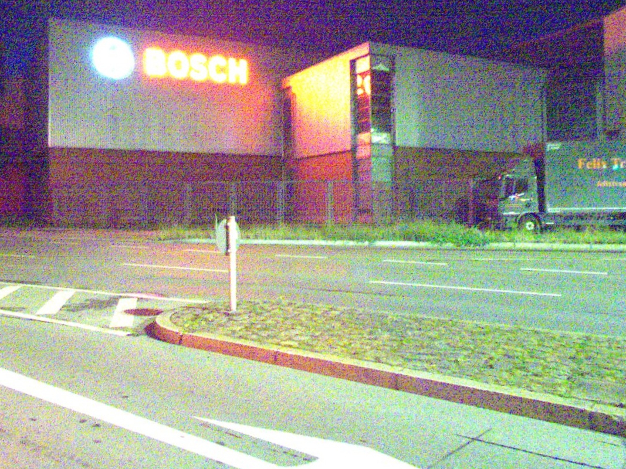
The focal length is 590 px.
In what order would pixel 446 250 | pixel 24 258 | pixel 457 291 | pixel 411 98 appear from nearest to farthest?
pixel 457 291, pixel 24 258, pixel 446 250, pixel 411 98

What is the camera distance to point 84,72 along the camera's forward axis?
32403 millimetres

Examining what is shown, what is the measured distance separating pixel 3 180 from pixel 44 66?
15656 mm

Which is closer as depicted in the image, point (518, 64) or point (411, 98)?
point (411, 98)

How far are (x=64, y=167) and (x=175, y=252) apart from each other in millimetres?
19434

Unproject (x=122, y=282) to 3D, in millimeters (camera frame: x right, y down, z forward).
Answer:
(-3394, 833, 10221)

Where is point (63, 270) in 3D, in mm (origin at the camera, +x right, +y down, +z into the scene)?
(-5344, 757, 12125)

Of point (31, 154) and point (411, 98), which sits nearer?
point (411, 98)

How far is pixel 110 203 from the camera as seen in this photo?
3360cm

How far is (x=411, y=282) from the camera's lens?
1044cm

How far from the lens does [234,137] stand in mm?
37630

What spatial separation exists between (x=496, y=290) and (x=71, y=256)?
10.6 meters

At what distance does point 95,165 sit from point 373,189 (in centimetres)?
1605

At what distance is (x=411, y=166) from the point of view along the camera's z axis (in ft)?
105

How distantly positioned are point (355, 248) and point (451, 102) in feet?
62.0

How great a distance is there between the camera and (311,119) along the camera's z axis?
3564 centimetres

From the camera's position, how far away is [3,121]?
44.1 metres

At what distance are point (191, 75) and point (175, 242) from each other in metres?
19.2

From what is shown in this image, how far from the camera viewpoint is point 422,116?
32.7 m

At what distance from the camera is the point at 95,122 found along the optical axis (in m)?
32.9

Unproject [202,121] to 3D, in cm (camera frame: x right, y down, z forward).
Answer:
(-709, -702, 3634)

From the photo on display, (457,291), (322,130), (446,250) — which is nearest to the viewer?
(457,291)

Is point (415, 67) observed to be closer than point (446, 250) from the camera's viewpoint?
No
